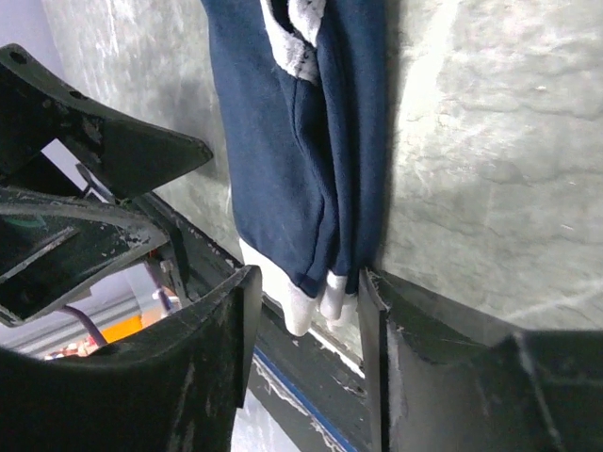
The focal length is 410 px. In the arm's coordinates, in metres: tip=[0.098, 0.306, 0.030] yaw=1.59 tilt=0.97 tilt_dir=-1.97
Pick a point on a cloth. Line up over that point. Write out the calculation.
Cloth: at (298, 49)
Going straight down, the gripper lands at: (318, 272)
Error right in the image ~ -0.006 m
Error up in the image ~ 0.076 m
Image right, in the arm's axes = (cos(yaw), sin(yaw)) = (cos(1.59), sin(1.59)) = (-0.019, 1.000)
Image up, in the arm's axes = (-sin(yaw), cos(yaw)) = (-1.000, -0.019)
Move = error right * image right + error up * image up = -0.006 * (-0.019, 1.000) + 0.076 * (-1.000, -0.019) = (-0.076, -0.007) m
Target = tip + move = (0.098, 0.306) + (-0.076, -0.007) = (0.022, 0.299) m
Length of the move = sqrt((-0.076)**2 + (-0.007)**2) = 0.076 m
Lined up before moving (within 0.02 m)? 0.076 >= 0.02, so no
